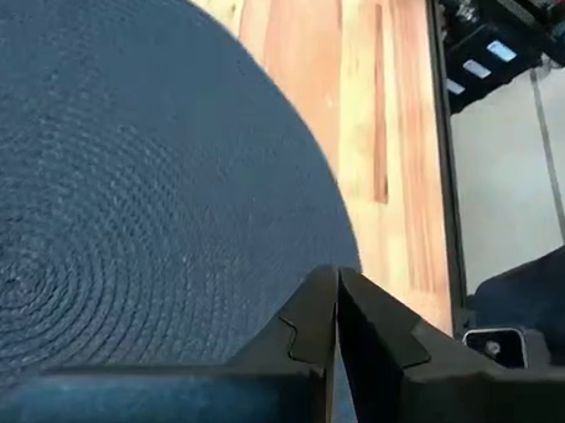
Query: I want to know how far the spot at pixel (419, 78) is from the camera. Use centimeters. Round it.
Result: 38 centimeters
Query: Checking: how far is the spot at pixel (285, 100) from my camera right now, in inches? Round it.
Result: 11 inches
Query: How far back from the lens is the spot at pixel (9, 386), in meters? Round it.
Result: 0.16 meters
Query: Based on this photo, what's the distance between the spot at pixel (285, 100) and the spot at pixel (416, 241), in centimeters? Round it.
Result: 14 centimeters
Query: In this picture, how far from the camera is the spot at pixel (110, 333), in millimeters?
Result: 186 millimeters
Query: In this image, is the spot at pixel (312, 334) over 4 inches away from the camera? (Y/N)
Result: N
